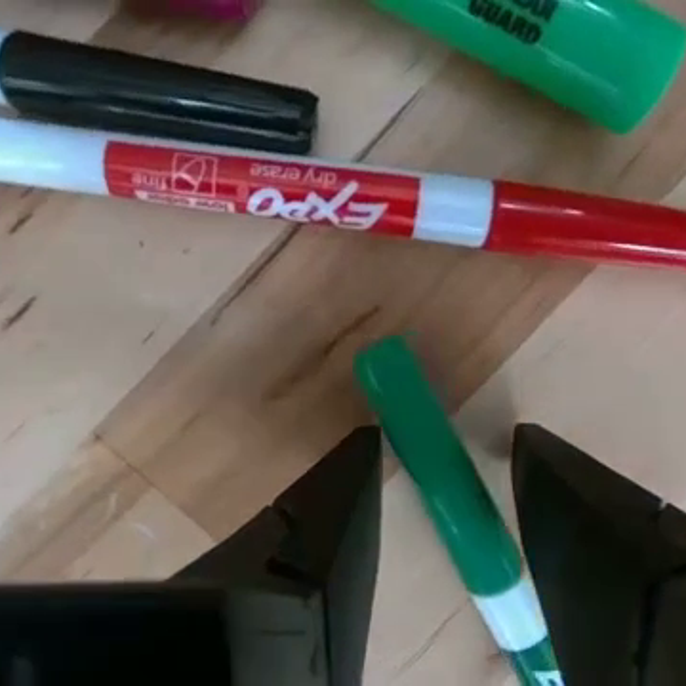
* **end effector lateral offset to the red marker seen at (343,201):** left by 1.8 centimetres
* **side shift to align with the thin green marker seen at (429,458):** left by 0.5 centimetres
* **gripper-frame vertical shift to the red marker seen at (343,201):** up by 4.3 centimetres
